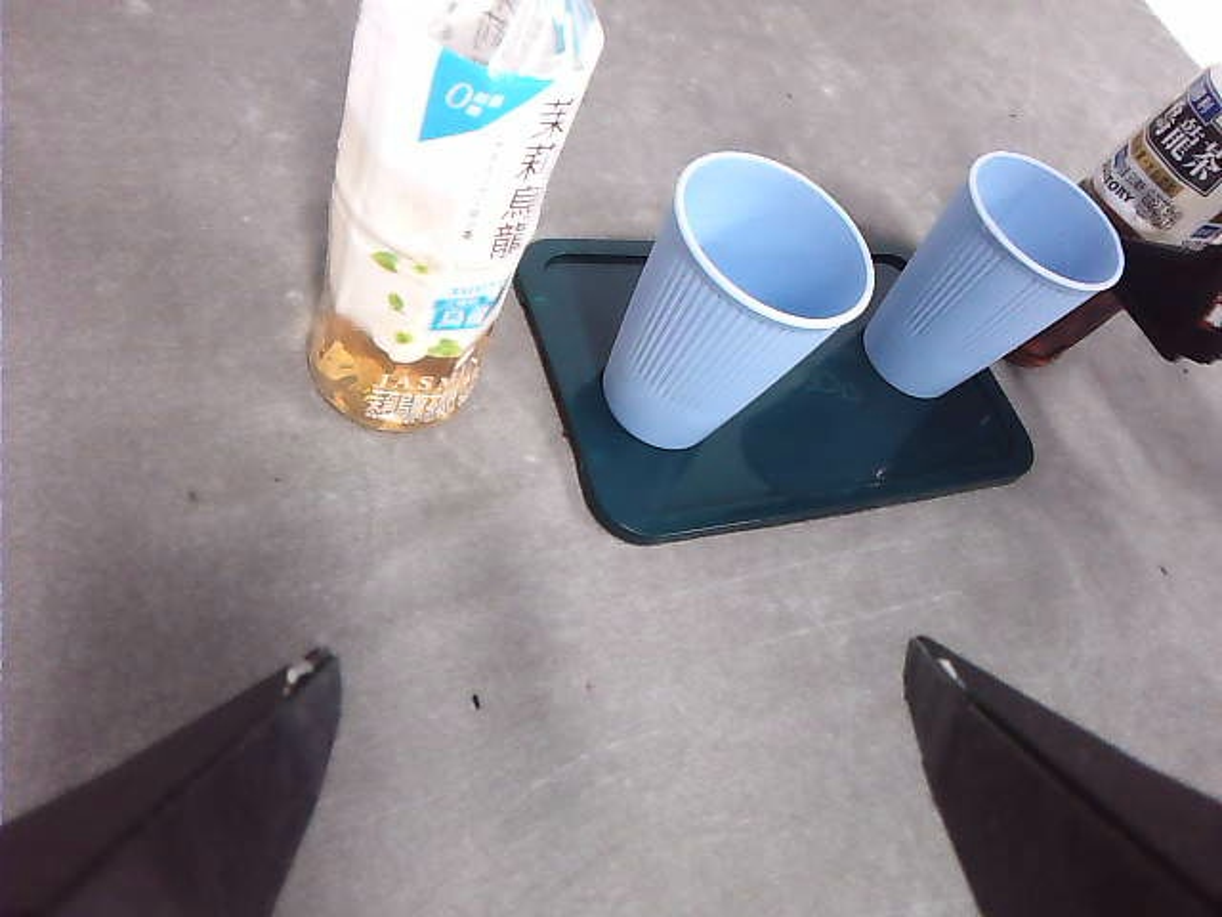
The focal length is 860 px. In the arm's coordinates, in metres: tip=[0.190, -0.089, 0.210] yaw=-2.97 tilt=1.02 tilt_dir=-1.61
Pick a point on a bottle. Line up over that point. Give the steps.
Bottle: pixel (464, 86)
Going straight down, the gripper lands at: (428, 902)
Offset right in the image ≈ -0.037 m, ignoring height (the point only appears right of the landing spot because of the viewpoint)
Offset up in the image ≈ 0.155 m
Image right, in the arm's axes = (cos(yaw), sin(yaw)) = (cos(-2.97), sin(-2.97)) = (-0.985, -0.171)
Image up, in the arm's axes = (-sin(yaw), cos(yaw)) = (0.171, -0.985)
Move = offset right × image right + offset up × image up = -0.037 × (-0.985, -0.171) + 0.155 × (0.171, -0.985) = (0.063, -0.146) m
Target = tip + move = (0.190, -0.089) + (0.063, -0.146) = (0.253, -0.235) m
Distance to move = √(0.063² + (-0.146)²) = 0.159 m
Lined up already (within 0.02 m)? 0.159 ≥ 0.02, so no
